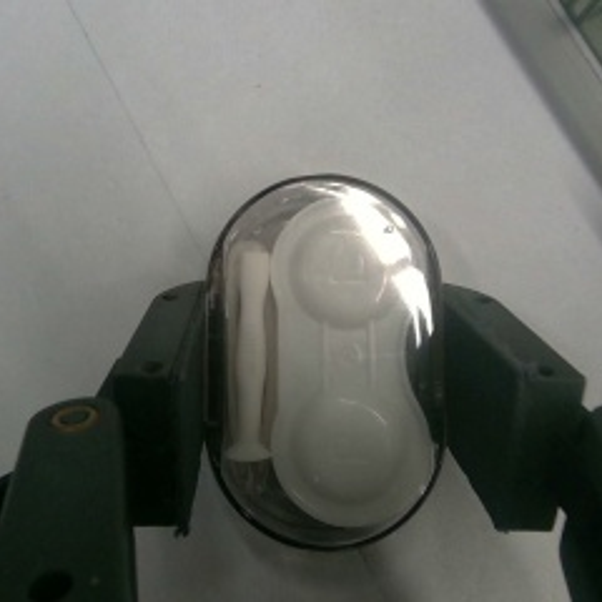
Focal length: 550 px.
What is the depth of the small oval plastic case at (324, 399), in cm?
8.3
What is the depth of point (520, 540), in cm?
10.6
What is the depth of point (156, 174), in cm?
11.7
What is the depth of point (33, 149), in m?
0.118
